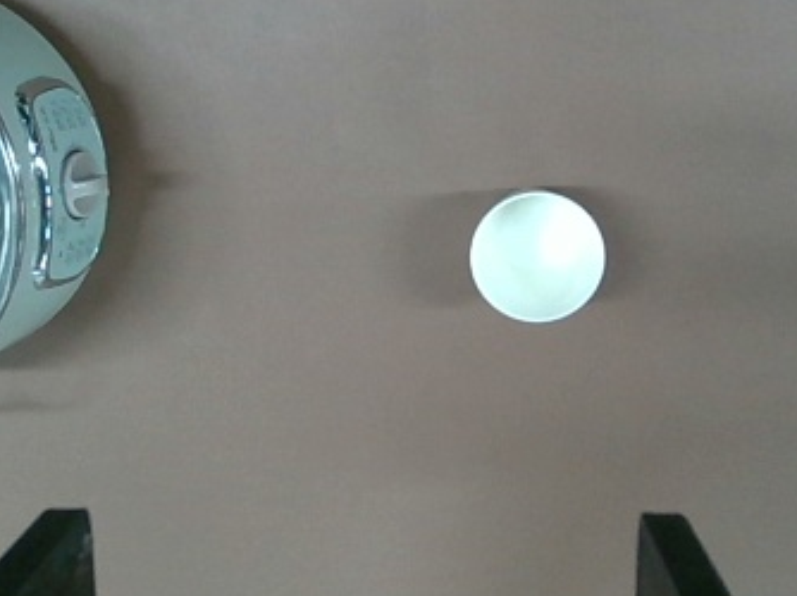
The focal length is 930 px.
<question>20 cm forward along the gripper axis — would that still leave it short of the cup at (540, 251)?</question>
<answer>Yes.</answer>
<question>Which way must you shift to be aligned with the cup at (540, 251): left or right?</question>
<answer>Right.</answer>
